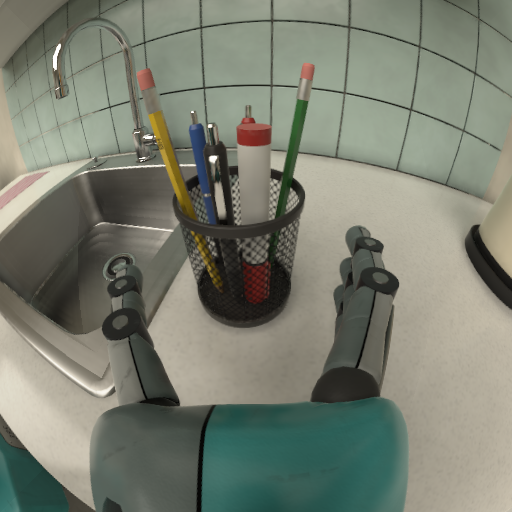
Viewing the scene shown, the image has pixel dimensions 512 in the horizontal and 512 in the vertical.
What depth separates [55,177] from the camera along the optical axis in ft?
1.647

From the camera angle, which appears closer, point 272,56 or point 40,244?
point 272,56

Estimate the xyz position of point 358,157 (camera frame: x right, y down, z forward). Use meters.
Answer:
(0.229, -0.220, 0.439)

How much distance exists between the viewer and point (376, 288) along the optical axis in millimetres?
65

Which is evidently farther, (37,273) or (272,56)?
(37,273)

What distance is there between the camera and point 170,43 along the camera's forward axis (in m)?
0.322

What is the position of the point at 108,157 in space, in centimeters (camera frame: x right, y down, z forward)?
(-44.3, -29.6, 53.8)

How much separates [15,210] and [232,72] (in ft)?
2.224

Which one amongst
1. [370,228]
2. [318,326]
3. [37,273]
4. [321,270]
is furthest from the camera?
[37,273]

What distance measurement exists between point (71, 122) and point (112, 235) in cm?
44.4

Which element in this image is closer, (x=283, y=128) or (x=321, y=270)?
(x=321, y=270)

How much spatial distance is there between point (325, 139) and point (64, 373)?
56.2 cm

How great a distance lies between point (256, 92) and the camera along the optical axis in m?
0.390

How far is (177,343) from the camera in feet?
0.532

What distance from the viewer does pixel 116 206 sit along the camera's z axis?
1.753 feet

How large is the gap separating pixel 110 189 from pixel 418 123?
2.496 ft

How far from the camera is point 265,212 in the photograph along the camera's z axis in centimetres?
12.6

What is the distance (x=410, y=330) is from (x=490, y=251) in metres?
0.193

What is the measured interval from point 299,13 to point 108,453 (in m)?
0.559

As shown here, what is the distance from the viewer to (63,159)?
58.9 cm

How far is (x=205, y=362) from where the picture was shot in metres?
0.152

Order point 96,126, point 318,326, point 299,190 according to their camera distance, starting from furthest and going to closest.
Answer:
point 96,126, point 318,326, point 299,190

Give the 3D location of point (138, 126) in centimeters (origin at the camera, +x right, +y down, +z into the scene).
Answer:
(-26.9, -29.6, 41.3)
